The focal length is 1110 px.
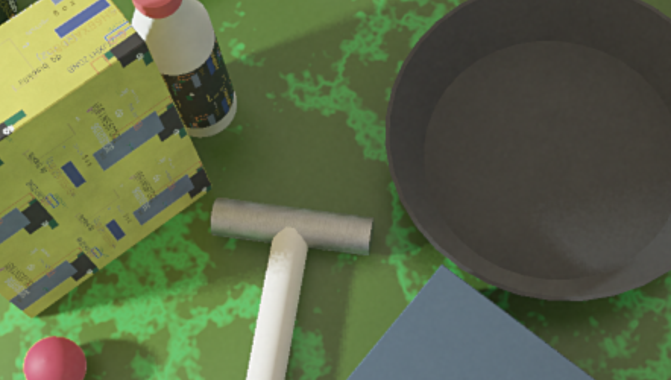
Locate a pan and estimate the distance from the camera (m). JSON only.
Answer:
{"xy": [579, 128], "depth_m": 0.797}

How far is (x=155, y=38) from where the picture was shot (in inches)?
27.56

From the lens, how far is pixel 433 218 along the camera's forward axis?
76.3 centimetres

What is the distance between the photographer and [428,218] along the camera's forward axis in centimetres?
75.6

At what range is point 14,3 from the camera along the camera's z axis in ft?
2.811

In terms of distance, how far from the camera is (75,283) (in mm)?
776

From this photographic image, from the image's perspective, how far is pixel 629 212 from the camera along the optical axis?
0.771 metres

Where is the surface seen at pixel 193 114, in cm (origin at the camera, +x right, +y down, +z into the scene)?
(-9.8, -5.2, 78.3)

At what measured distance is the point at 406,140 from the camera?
0.778m

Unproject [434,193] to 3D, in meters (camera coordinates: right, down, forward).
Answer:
(0.071, 0.003, 0.786)

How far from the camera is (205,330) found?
30.07 inches
